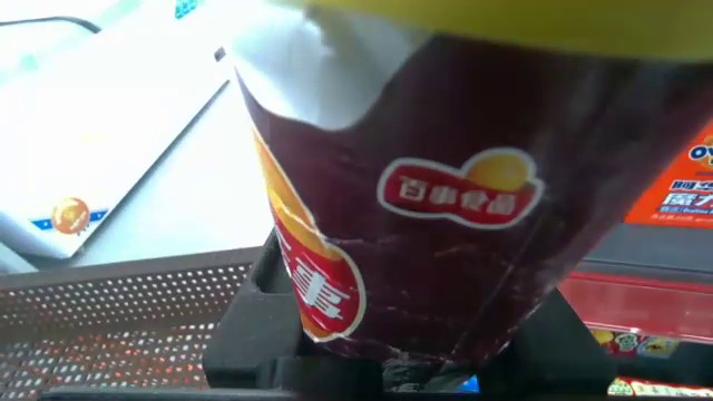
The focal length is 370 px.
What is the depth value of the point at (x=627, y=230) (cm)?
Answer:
25.9
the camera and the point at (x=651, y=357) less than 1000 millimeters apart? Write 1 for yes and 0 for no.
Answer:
1
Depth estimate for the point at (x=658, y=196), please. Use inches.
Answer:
9.3
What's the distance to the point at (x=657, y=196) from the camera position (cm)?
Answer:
23.5
